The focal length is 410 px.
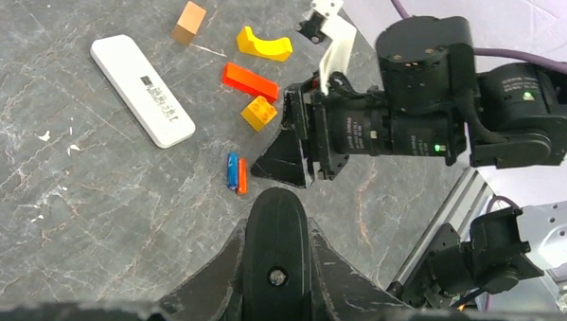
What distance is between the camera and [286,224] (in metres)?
0.097

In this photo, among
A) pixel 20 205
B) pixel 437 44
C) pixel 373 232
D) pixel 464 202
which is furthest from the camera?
pixel 464 202

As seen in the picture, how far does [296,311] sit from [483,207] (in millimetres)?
758

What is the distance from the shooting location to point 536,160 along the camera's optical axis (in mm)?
314

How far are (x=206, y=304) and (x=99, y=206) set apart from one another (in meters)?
0.325

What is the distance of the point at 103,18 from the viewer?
458mm

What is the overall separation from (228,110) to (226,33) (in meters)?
0.127

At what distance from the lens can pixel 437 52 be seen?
0.282m

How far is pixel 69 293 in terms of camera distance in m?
0.318

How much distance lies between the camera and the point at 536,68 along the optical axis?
331 millimetres

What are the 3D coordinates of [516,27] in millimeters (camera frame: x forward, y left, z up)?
(671, -381, 216)

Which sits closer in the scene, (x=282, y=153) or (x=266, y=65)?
(x=282, y=153)

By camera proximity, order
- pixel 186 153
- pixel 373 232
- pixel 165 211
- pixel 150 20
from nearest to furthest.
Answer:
pixel 165 211, pixel 186 153, pixel 150 20, pixel 373 232

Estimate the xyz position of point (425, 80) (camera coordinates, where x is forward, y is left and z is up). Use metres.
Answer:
(0.296, -0.102, 0.058)

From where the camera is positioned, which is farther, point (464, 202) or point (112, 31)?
point (464, 202)

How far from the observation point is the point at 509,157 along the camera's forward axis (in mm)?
317

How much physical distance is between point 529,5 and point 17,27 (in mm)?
702

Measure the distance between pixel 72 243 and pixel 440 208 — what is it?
555 mm

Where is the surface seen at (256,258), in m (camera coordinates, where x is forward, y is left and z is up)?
(0.094, 0.006, -0.023)

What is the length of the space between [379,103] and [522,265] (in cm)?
27.8

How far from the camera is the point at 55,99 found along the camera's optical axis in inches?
15.10

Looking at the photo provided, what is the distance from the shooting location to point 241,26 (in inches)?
23.30

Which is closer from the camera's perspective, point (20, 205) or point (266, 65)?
point (20, 205)
